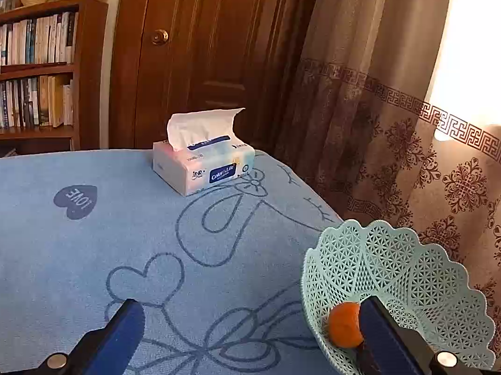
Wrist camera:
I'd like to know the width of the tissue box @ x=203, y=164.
The tissue box @ x=203, y=164: about 13.5 cm.
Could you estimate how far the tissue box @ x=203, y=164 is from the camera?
Looks like 37.2 cm.
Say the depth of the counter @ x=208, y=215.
35.1 cm or so.
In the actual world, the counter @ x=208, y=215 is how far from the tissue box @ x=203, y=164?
Looks like 7.2 cm.
